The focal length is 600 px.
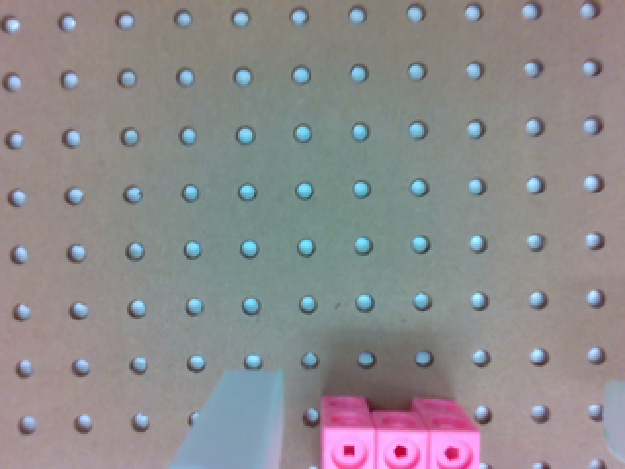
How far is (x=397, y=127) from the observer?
263 mm

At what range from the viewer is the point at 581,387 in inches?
10.49

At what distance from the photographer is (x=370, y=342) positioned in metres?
0.266

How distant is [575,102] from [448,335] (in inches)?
4.55

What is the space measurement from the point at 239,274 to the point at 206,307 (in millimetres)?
21

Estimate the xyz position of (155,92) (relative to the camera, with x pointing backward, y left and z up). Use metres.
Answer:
(-0.264, 0.069, 0.062)

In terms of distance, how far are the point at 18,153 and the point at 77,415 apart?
0.118m

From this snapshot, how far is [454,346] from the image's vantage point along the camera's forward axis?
266 mm

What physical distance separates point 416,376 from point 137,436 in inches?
5.00

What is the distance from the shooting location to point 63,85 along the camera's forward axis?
0.264 metres

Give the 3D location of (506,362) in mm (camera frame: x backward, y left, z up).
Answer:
(-266, -85, -57)

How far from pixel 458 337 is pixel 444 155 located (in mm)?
80

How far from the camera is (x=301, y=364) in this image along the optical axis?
26.8 centimetres

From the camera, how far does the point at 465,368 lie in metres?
0.266

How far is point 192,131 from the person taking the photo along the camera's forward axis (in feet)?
0.873

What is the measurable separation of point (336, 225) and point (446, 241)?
0.049 meters

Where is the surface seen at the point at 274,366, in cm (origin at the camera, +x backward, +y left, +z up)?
(-26.8, 1.8, -5.9)

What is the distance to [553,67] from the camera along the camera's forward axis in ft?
0.863
